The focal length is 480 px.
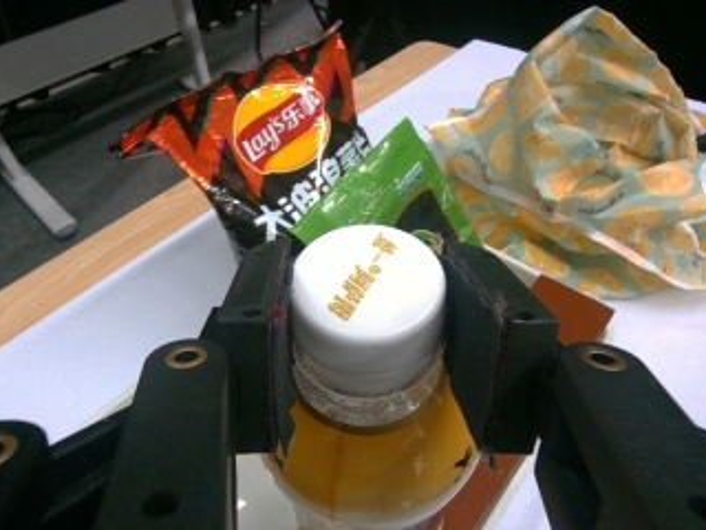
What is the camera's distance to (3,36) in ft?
5.19

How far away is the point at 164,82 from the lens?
1.94m

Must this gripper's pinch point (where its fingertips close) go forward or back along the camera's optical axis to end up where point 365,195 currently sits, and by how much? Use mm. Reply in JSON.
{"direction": "forward", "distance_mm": 168}

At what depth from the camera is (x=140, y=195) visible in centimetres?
146.2

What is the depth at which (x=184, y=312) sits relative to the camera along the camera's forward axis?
0.37m

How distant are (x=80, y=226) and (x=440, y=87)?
3.942ft

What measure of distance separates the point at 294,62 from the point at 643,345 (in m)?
0.31

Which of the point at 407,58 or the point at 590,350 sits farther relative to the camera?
the point at 407,58

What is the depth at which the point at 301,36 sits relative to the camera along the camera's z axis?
2.20m

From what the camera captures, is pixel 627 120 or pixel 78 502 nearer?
pixel 78 502

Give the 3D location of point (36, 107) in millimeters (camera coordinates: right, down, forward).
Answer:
(-1276, -637, 1840)

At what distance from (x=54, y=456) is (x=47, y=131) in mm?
2071

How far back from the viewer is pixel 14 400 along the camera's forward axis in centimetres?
32.2

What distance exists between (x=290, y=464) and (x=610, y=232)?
0.32 m

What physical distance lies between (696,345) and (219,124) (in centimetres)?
35.8

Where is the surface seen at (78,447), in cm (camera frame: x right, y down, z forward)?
(-3.7, 2.4, 6.1)

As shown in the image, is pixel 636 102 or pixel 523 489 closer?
pixel 523 489

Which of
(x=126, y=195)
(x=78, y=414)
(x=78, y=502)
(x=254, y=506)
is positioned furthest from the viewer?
(x=126, y=195)

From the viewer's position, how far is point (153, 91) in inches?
74.74

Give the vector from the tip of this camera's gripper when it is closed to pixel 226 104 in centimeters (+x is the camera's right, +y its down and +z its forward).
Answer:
(-7.8, -9.7, 16.8)

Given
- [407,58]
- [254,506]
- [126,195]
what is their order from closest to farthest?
[254,506] → [407,58] → [126,195]

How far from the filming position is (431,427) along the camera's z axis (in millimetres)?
102

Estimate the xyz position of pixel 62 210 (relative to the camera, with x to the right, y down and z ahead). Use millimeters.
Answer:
(-864, -161, 1368)

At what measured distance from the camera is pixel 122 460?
52 millimetres

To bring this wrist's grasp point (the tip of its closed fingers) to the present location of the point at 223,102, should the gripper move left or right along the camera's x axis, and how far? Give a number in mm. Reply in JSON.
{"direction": "left", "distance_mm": 79}

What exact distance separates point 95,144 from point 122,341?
5.178 ft

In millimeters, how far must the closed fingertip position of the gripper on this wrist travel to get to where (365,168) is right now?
185
